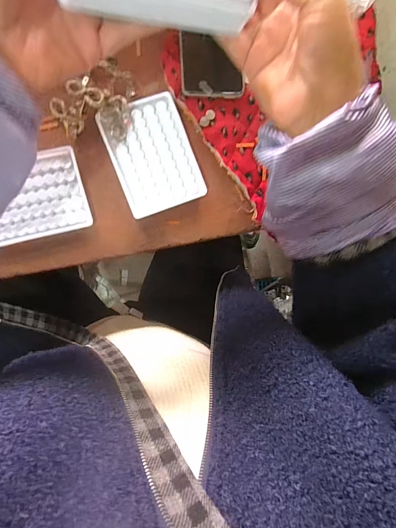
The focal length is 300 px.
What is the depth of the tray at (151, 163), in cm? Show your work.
Endpoints: (131, 101), (171, 208)
True span ≈ 13.9 cm
Span in pixels = √((171 - 131)² + (208 - 101)²) = 114 px
Depth = focal length × true span / span in pixels = 300 × 13.9 / 114 = 36.6 cm
